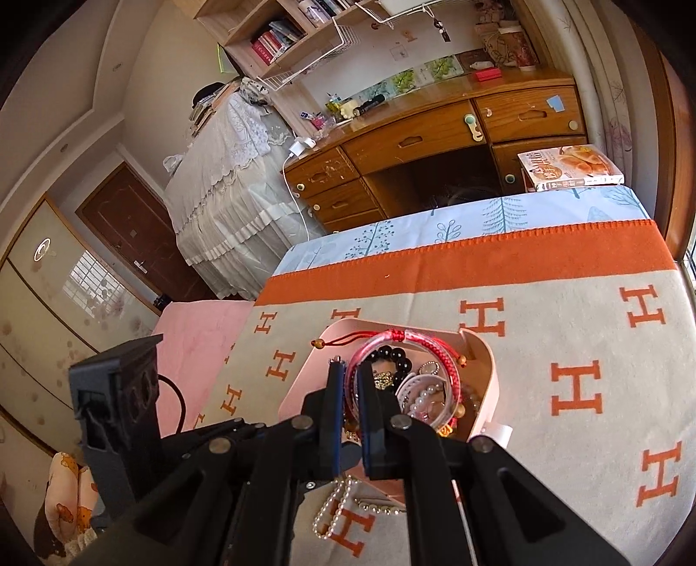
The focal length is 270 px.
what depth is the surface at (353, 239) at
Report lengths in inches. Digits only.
18.1
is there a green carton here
no
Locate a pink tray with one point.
(487, 362)
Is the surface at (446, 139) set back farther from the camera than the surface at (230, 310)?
no
